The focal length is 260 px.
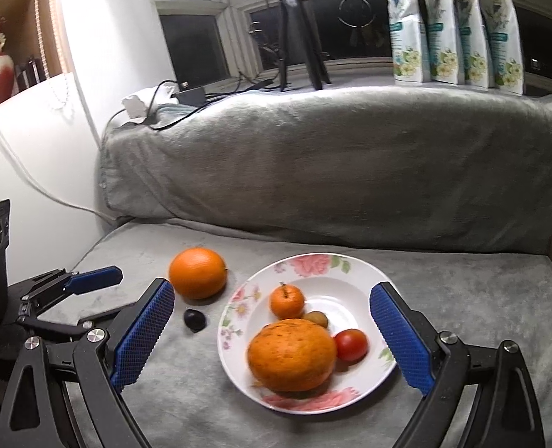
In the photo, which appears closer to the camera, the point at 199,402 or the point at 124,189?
the point at 199,402

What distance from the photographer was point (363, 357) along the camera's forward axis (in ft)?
0.658

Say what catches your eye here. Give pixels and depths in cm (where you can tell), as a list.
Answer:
- mandarin (287, 302): 24.9 cm
- tripod (296, 16): 28.4 cm
- small brown fruit (316, 319)
- tall grey cushion (331, 170): 28.3 cm
- red tomato (351, 344): 19.7 cm
- flowered white plate (337, 292): 27.0 cm

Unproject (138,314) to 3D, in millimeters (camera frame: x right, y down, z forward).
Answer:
(-52, 35, 82)

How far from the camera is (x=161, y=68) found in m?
0.578

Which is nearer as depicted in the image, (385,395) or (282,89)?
(385,395)

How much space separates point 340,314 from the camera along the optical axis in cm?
25.2

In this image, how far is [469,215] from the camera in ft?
0.805

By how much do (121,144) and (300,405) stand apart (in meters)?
0.520

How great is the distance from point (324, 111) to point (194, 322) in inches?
10.86

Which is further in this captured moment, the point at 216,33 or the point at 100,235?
the point at 216,33

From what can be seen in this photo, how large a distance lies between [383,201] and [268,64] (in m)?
0.989

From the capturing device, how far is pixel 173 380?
22.0cm

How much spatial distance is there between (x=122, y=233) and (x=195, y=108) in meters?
0.325

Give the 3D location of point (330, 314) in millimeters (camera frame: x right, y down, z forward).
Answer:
(58, 96, 255)

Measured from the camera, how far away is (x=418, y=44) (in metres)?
0.276

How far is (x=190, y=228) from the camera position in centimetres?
46.6

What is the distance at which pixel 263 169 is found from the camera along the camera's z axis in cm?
31.1
